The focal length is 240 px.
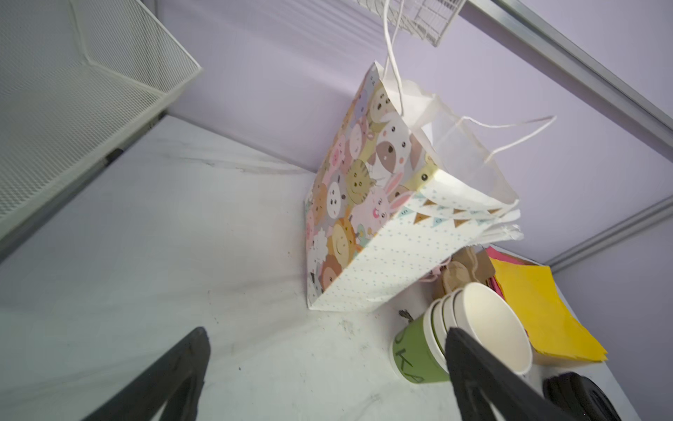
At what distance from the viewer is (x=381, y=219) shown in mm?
227

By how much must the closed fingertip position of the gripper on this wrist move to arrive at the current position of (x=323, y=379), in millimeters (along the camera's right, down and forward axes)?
(-7, 156, 212)

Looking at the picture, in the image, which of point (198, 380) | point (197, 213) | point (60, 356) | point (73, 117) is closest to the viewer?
point (198, 380)

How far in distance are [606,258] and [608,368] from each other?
28.0 centimetres

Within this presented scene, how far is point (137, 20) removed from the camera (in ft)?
0.849

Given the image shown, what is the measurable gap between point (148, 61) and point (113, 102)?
2.41 inches

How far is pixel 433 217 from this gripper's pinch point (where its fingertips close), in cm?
17.1

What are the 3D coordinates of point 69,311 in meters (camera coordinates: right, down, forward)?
(-0.273, 0.103, 0.249)

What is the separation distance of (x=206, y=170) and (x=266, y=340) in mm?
296

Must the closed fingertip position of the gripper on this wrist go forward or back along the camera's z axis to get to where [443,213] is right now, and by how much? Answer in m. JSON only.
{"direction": "forward", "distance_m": 0.125}

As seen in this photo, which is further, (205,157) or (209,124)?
(209,124)

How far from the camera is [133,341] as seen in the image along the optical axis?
0.834ft

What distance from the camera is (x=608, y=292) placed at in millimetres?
651

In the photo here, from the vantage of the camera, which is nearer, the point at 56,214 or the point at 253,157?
the point at 56,214

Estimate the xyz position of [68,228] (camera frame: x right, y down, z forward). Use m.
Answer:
(-0.324, 0.024, 0.293)

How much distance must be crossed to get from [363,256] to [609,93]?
1.791ft

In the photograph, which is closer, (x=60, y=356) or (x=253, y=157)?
(x=60, y=356)

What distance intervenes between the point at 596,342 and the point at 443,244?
21.14 inches

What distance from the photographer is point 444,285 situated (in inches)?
16.73

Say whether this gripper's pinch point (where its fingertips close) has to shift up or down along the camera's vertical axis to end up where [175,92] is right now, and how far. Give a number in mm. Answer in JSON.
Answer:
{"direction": "up", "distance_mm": 163}

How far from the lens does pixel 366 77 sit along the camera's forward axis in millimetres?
312

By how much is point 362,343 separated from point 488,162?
287 millimetres

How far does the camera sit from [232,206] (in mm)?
412

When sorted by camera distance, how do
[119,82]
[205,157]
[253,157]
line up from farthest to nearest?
[253,157], [205,157], [119,82]

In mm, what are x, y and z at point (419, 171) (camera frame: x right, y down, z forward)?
(73, -27, 192)

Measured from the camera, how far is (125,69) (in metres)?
0.294

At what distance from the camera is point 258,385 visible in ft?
0.902
